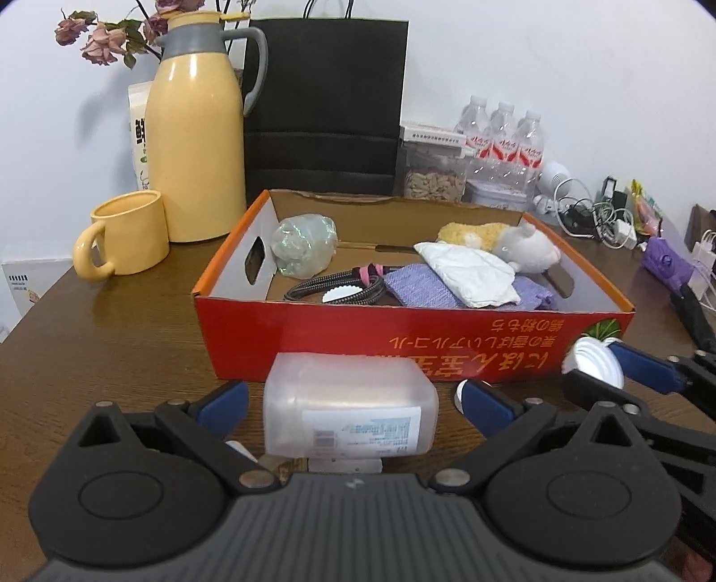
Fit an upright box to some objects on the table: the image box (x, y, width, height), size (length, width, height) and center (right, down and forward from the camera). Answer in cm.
- translucent plastic container: [263, 353, 175, 106], [8.0, 5.6, 5.7], [-0.5, 6.6, 17.0] cm

